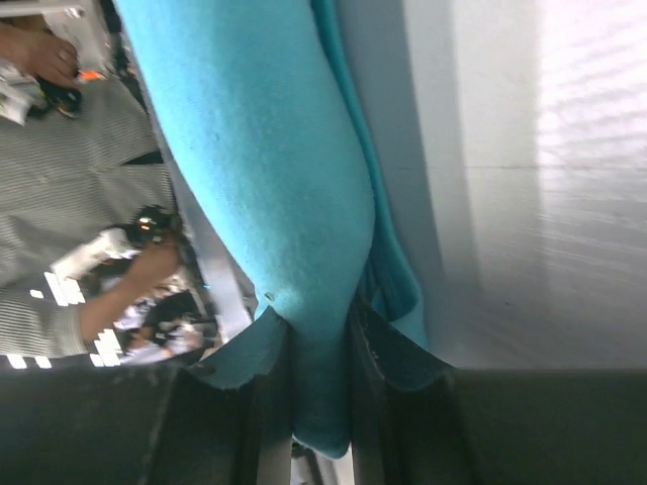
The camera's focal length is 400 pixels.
(1) From the spot at pixel (218, 113), how far is the spot at pixel (29, 435)?
(1) 20 centimetres
(2) 9 centimetres
(3) 41 centimetres
(4) 5 centimetres
Solution: 2
(2) Out of the spot at pixel (328, 154) and the spot at pixel (640, 386), which is closer in?
(1) the spot at pixel (328, 154)
(2) the spot at pixel (640, 386)
Solution: 2
(3) Which is further off, the spot at pixel (324, 117) or the spot at pixel (29, 435)?
(1) the spot at pixel (324, 117)
(2) the spot at pixel (29, 435)
Solution: 1
(4) Looking at this photo, what's the depth of the spot at pixel (479, 19)?
(1) 8 centimetres
(2) 4 centimetres
Solution: 1
(5) Range to the spot at pixel (341, 118)?
(1) 42 centimetres
(2) 22 centimetres
(3) 80 centimetres
(4) 12 centimetres
Solution: 4
(6) If I'm looking through this camera, how far away is the spot at pixel (218, 113)?
(1) 7 centimetres
(2) 11 centimetres
(3) 18 centimetres
(4) 4 centimetres
Solution: 2
(7) Between the spot at pixel (324, 117) and the spot at pixel (640, 386), what's the distance?
(1) 3 centimetres
(2) 17 centimetres
(3) 10 centimetres
(4) 6 centimetres
Solution: 3
